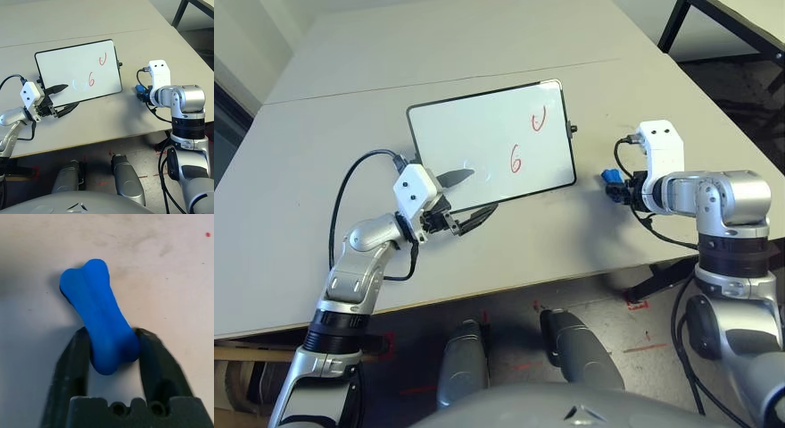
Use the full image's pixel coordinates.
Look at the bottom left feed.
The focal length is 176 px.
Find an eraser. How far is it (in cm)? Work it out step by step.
Position in the image: (99, 309)
Opposite edges: (79, 268), (120, 363)
Size in pixels = sqrt((120 - 79)**2 + (363 - 268)**2) = 103 px
Real size ~ 7.0 cm
Distance = focal length * real size / size in pixels = 176 * 7.0 / 103 = 12.0 cm
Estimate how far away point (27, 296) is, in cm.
13.2
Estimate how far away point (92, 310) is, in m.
0.118
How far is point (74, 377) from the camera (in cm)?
7.5
